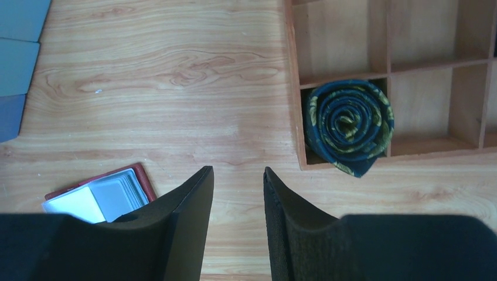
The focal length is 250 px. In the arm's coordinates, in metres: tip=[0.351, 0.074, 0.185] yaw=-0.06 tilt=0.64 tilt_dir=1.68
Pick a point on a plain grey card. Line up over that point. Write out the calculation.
Plain grey card: pixel (17, 51)
Spot straight below the gripper: (258, 123)
Offset right in the image ≈ -0.273 m
Offset up in the image ≈ 0.083 m
Image right, in the arm's axes = (cos(yaw), sin(yaw)) = (cos(-0.06), sin(-0.06)) = (0.998, -0.060)
Image up, in the arm's axes = (-sin(yaw), cos(yaw)) = (0.060, 0.998)
Move = offset right · image right + offset up · image up = -0.273 · (0.998, -0.060) + 0.083 · (0.060, 0.998) = (-0.267, 0.099) m
Goal = tip + move = (0.351, 0.074) + (-0.267, 0.099) = (0.084, 0.173) m
Distance to move = √((-0.267)² + 0.099²) = 0.285 m
Lined up to begin with (within 0.02 m)? 0.285 ≥ 0.02, so no
